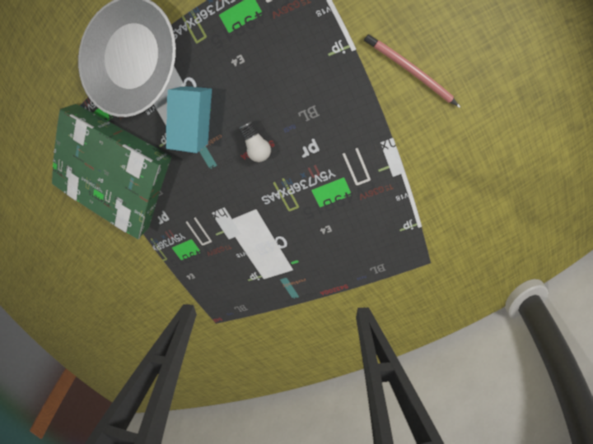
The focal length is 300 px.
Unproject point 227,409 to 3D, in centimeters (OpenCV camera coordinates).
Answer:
(-20.1, 54.8, 74.4)

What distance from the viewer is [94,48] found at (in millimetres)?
286

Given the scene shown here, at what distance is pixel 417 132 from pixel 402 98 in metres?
0.046

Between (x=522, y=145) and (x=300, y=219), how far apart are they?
325mm

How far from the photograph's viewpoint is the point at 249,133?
1.075ft

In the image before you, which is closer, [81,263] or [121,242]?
[121,242]

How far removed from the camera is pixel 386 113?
320 millimetres

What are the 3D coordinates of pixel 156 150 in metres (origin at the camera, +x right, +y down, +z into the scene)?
(-0.186, -0.095, 0.363)

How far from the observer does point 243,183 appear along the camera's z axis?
0.384 m

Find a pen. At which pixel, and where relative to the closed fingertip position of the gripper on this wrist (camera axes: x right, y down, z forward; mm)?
[410, 68], offset (133, -202, 172)

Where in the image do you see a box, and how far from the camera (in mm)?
(108, 169), 350 mm

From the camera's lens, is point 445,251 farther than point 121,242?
No

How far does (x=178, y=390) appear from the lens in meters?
0.739

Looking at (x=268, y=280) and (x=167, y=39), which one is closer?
(x=167, y=39)

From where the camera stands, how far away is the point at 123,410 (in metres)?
0.068

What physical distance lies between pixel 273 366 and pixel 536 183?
0.601 meters

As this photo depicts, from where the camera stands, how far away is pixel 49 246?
0.499 meters

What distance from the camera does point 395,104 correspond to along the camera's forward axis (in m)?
0.313

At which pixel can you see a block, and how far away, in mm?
[188, 118], 309 mm

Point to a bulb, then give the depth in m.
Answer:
[254, 143], 0.331 m

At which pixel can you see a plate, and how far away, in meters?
(127, 57), 0.301 meters

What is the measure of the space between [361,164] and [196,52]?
243mm
